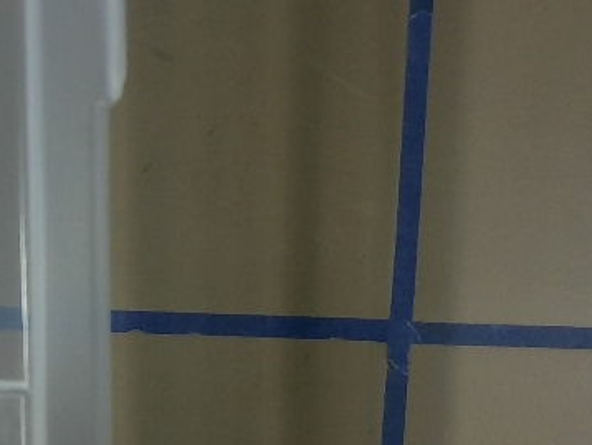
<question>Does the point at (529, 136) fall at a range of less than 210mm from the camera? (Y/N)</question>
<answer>N</answer>
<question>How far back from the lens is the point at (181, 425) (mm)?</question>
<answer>It's about 333mm away.</answer>
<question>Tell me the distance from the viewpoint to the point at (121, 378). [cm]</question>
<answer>32.7cm, roughly.</answer>
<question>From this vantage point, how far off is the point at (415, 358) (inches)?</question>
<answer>About 13.6in.</answer>
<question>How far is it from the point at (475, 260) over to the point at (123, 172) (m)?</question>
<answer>I get 0.156m.</answer>
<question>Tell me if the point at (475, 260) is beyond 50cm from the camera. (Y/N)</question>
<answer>N</answer>
